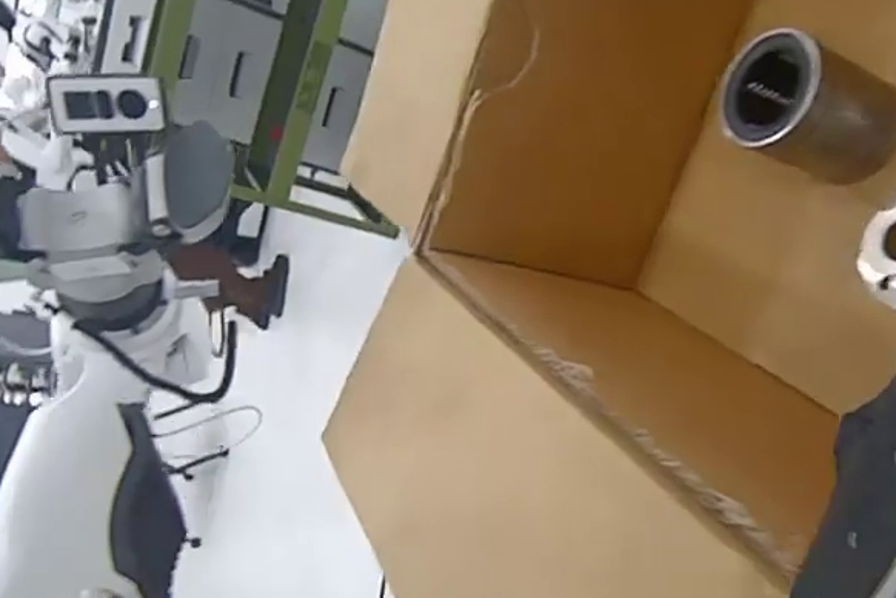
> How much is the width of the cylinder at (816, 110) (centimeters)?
About 4.9 cm
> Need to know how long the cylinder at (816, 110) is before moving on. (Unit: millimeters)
About 86 mm
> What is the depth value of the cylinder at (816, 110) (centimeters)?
About 30.1 cm
